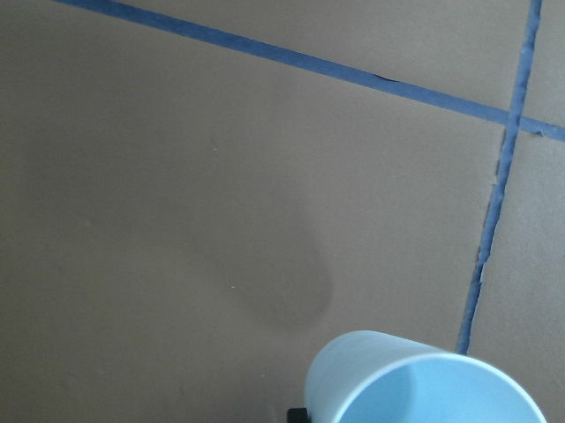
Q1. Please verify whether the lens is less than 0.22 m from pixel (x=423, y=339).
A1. no

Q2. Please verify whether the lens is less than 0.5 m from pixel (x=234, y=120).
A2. yes

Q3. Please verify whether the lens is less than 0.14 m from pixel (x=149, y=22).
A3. no

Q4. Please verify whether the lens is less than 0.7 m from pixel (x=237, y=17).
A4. yes

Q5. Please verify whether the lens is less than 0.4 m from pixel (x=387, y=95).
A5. yes

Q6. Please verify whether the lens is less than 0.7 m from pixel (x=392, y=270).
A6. yes

